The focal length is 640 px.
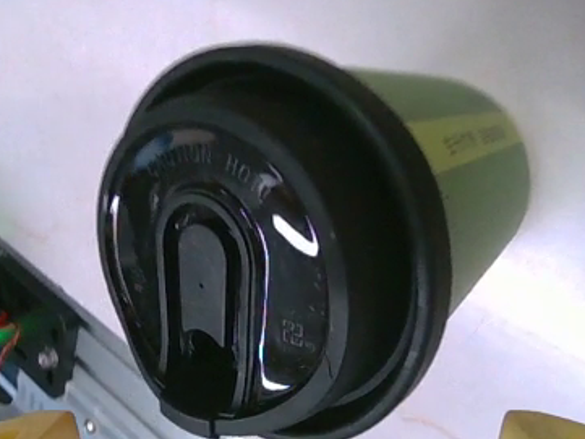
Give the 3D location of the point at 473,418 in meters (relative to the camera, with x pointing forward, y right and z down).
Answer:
(0.240, 0.068, 0.075)

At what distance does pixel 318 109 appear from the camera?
11.8cm

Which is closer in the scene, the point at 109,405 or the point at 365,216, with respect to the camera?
the point at 365,216

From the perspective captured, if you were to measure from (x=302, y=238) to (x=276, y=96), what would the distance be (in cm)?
2.8

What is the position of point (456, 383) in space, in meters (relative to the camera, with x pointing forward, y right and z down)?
(0.241, 0.062, 0.062)

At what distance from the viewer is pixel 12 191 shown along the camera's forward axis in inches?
15.86

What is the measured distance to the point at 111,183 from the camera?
14.2 centimetres

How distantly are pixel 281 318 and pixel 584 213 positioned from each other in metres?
0.123

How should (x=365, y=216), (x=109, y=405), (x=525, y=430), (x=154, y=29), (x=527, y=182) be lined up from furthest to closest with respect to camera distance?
1. (x=109, y=405)
2. (x=154, y=29)
3. (x=527, y=182)
4. (x=365, y=216)
5. (x=525, y=430)

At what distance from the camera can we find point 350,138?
0.116m

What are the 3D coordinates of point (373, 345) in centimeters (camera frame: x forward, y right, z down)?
(11.6, 1.5, 2.3)

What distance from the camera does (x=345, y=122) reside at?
4.60 inches

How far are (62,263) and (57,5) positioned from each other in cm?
15.1

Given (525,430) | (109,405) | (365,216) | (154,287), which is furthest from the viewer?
(109,405)

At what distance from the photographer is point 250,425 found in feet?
0.417

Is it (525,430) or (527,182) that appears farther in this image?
(527,182)

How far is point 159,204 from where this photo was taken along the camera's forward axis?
0.134 metres

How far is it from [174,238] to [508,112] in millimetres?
126

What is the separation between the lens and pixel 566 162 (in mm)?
199

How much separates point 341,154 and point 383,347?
0.119 ft

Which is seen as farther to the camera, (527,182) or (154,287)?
(527,182)

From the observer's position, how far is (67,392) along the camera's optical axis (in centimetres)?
41.8

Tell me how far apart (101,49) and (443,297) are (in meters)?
0.259
